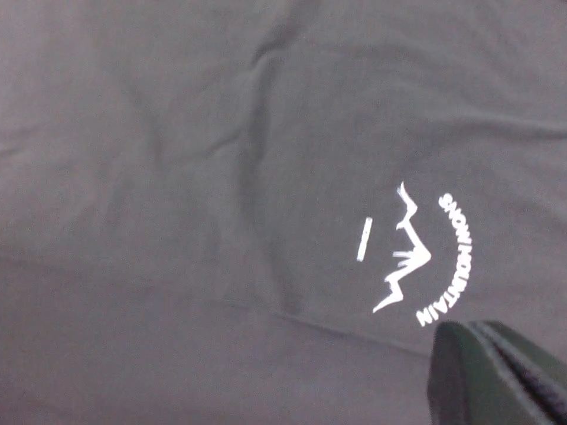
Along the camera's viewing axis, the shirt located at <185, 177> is 0.376 m out.
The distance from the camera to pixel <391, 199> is 0.379 m.
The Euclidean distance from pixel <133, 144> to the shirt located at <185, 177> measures 0.045 m.
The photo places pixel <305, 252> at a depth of 0.367 m.
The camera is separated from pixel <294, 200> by 0.376 m.
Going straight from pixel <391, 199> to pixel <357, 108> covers 0.072 m.
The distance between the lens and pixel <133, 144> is 0.380 m.
